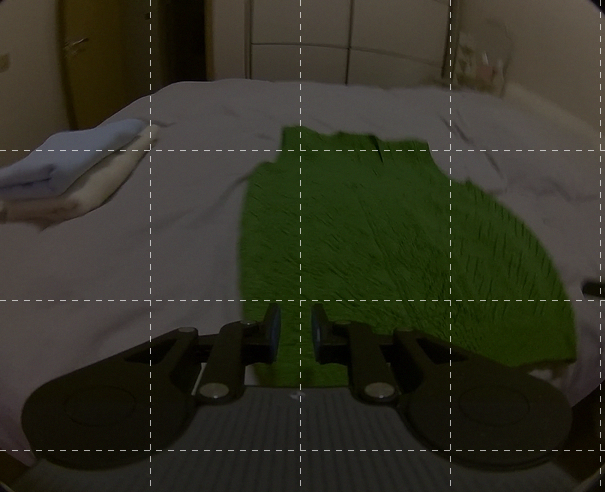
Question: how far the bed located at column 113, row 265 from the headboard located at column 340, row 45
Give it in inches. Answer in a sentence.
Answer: The bed located at column 113, row 265 and the headboard located at column 340, row 45 are 88.5 inches apart.

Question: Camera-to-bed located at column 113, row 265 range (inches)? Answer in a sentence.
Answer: Relative to the camera, the bed located at column 113, row 265 sits at a depth of 10.1 inches.

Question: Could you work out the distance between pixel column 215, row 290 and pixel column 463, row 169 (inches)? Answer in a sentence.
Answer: Pixel column 215, row 290 and pixel column 463, row 169 are 23.6 inches apart.

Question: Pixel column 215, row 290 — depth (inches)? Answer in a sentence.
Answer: The depth of pixel column 215, row 290 is 10.0 inches.

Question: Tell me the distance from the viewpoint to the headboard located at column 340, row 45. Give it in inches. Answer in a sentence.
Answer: The range from the camera to the headboard located at column 340, row 45 is 70.6 inches.

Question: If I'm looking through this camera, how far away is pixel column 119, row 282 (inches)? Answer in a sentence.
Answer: The distance from the camera to pixel column 119, row 282 comes out to 9.5 inches.

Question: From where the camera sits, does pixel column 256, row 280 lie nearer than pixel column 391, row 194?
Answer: yes

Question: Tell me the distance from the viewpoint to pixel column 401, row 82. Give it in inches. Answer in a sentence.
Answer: From the lens, pixel column 401, row 82 is about 78.3 inches away.

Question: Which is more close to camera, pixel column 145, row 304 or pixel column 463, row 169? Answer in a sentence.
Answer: Weighing pixel column 145, row 304 against pixel column 463, row 169 for camera distance, the nearer is pixel column 145, row 304.

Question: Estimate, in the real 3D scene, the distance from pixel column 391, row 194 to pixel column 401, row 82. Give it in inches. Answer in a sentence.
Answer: The estimated distance from pixel column 401, row 82 to pixel column 391, row 194 is 86.3 inches.

